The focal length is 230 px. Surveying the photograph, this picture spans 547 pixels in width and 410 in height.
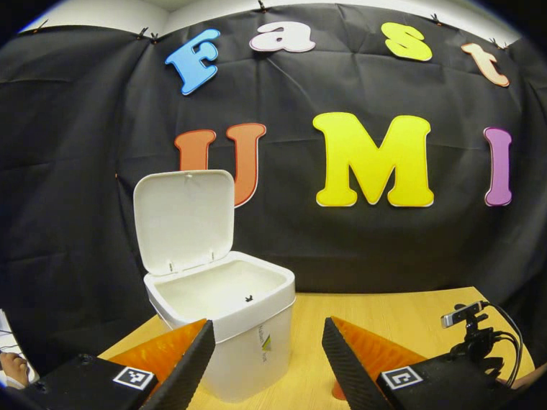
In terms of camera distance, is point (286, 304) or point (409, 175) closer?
point (286, 304)

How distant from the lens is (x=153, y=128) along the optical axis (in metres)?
0.699

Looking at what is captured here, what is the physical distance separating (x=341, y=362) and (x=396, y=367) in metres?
0.031

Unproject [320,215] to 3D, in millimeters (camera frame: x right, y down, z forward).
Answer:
(132, 32, 634)

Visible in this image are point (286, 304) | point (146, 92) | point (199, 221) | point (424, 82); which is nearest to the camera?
point (286, 304)

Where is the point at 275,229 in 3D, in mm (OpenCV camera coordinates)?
(5, 82, 671)

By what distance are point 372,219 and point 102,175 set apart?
2.992 feet

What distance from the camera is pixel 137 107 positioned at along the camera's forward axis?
2.265 ft

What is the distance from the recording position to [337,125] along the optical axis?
58.5 cm

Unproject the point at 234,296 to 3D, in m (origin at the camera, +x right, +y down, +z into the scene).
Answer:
(-0.078, 0.206, 0.420)

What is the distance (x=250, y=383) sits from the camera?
27.8 centimetres

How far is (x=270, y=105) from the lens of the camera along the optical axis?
24.94 inches

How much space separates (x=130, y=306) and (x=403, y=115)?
1227 mm

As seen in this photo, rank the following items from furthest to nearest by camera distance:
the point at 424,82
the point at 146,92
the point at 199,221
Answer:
the point at 146,92 > the point at 424,82 > the point at 199,221

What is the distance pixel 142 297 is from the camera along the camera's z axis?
2.499 feet

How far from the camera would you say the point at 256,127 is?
0.648 metres

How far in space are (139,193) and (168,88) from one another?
2.207 feet

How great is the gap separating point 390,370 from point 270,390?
16.43 inches

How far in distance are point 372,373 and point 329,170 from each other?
0.589 meters

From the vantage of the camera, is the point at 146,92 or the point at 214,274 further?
the point at 146,92

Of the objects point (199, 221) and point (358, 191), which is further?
point (358, 191)

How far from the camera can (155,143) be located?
0.702 metres

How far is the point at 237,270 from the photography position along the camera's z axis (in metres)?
0.415
